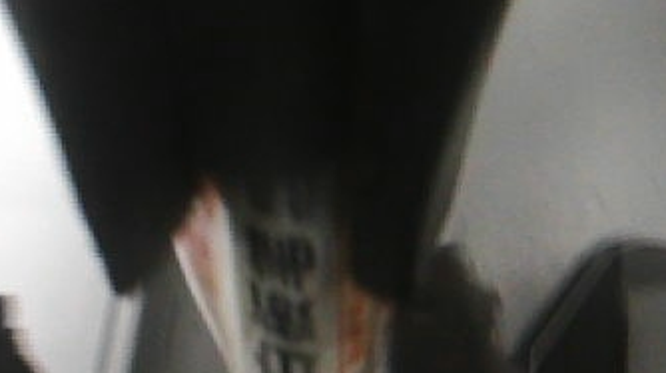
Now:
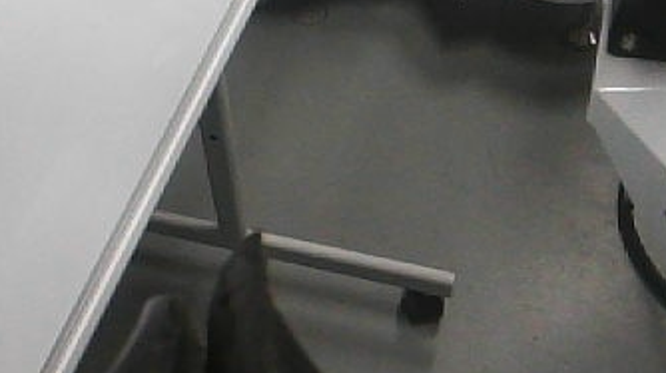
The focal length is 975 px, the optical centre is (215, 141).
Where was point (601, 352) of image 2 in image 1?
out of view
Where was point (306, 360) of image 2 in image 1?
on the gripper
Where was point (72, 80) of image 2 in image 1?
out of view
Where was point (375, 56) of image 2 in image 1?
out of view
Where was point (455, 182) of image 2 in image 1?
out of view
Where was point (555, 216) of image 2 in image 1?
out of view
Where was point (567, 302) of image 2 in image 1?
out of view
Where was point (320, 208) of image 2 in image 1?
out of view
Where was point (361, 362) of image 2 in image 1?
hidden
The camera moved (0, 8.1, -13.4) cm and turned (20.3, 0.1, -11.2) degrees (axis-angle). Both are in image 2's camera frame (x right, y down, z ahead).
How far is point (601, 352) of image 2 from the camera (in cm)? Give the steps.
Match in image 1: out of view, so can't triangulate
Depth by eye: about 133.0 cm
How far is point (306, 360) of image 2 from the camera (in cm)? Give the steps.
Match in image 1: it moves with the camera, so can't triangulate
Depth by eye: about 10.2 cm
